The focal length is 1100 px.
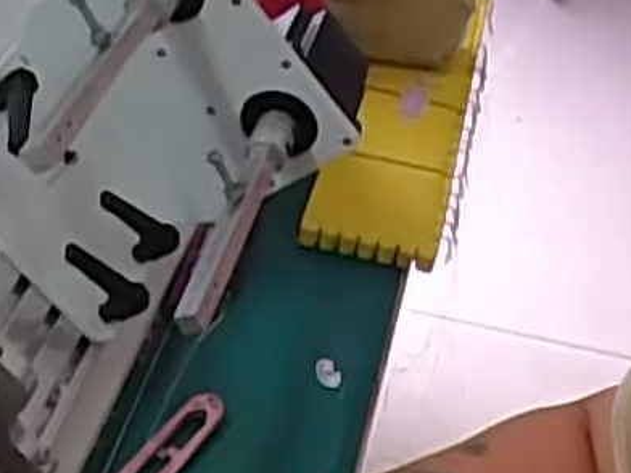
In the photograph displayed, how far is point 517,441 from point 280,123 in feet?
0.62

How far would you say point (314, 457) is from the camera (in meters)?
0.53

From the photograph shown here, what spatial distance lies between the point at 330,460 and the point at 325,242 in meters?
0.17

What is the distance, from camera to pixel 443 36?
0.81 m

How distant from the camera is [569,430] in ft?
1.41

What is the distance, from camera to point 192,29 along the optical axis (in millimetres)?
510

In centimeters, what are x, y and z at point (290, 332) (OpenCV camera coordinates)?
(-1.4, 5.1, 58.9)

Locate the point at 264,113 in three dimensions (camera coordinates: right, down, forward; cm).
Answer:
(-2.5, -5.8, 52.9)

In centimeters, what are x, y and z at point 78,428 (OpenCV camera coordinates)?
(-11.0, 8.9, 50.3)

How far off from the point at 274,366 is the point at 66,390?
0.13m

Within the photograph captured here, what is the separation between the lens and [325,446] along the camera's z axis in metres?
0.53

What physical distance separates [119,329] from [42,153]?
14.4 cm

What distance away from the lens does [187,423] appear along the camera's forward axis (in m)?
0.53

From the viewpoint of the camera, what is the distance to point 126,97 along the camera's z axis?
1.710 ft

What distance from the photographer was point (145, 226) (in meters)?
0.52

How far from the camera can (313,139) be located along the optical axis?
531mm
